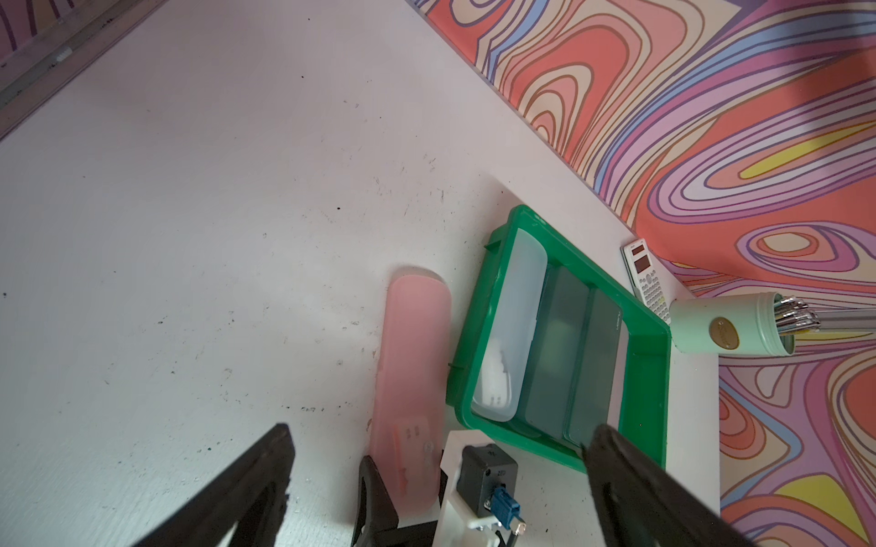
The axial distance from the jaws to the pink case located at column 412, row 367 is 7.4 in.
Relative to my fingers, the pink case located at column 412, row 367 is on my left.
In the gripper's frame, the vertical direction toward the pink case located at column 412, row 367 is down.
